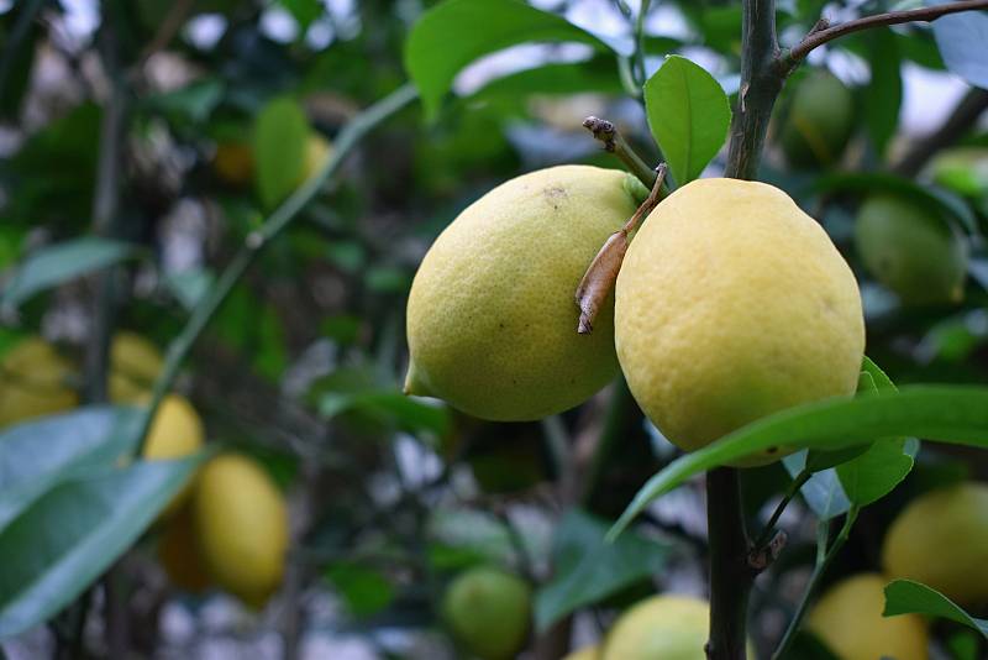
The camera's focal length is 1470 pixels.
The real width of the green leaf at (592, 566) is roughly 4.2 cm.
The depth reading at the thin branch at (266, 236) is 56.4 cm.
